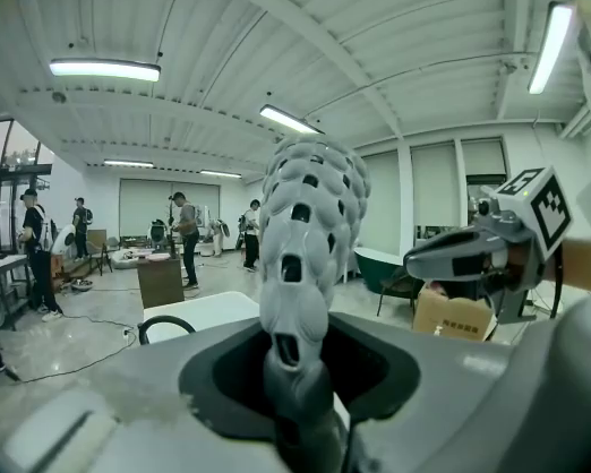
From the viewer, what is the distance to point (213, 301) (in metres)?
1.20

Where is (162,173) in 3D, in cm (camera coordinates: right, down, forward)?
(-367.8, -171.4, 379.7)

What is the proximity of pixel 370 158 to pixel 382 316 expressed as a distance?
9.226 feet

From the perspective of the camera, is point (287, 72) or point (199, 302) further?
point (287, 72)

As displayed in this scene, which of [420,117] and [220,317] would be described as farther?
[420,117]

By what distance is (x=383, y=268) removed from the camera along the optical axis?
7.707ft

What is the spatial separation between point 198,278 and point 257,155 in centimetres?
317.3

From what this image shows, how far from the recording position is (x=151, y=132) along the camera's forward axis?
227.4 cm

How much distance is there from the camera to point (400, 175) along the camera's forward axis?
2.61 meters

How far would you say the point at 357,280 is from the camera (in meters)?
3.13

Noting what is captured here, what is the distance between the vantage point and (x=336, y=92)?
1758 millimetres

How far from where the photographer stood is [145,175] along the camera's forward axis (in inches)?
141.45

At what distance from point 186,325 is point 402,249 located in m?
3.17

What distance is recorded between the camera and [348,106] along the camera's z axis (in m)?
2.03

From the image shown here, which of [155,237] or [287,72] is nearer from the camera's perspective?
[287,72]

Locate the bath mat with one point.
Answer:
(310,229)

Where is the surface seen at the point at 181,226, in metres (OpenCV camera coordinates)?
(-1.911, -0.147, 2.537)

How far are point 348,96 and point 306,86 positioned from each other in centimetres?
54.3
